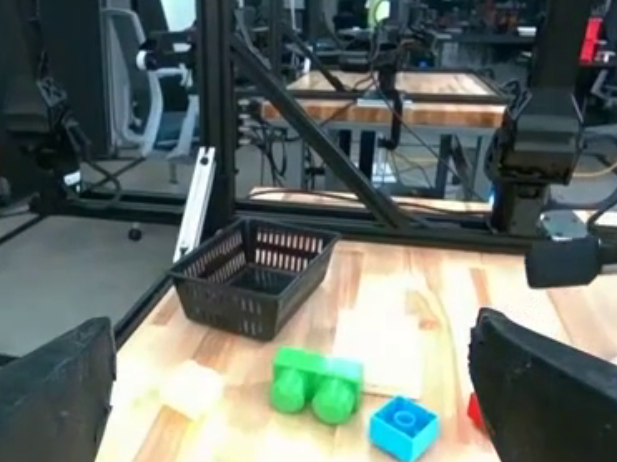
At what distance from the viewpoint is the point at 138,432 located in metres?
0.350

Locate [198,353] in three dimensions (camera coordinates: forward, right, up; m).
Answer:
(0.441, -0.092, -0.102)

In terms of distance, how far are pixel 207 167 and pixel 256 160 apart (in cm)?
132.4

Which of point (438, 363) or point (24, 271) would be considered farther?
point (24, 271)

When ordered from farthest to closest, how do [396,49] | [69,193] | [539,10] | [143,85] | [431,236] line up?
[143,85] → [396,49] → [69,193] → [431,236] → [539,10]

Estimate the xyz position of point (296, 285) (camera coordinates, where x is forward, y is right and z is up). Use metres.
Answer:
(0.467, -0.011, -0.047)

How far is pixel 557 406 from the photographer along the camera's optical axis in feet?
0.270

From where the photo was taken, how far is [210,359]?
432 mm

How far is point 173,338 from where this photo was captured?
0.460 meters

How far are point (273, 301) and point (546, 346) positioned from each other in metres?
0.356

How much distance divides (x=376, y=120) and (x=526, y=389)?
1565 mm

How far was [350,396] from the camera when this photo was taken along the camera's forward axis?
37.0 centimetres

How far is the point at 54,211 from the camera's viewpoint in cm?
73.7

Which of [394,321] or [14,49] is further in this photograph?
[14,49]

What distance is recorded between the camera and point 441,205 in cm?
77.0

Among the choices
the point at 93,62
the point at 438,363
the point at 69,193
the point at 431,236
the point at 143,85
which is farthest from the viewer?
the point at 93,62

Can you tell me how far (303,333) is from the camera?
1.565 ft

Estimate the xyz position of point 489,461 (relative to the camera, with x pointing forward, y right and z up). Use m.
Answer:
(0.350, 0.114, -0.146)

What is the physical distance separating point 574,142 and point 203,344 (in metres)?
0.431

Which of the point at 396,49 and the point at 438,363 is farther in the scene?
the point at 396,49

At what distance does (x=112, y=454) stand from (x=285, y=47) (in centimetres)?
185.2

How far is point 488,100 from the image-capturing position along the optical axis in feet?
5.714

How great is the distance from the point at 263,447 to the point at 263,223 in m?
0.286
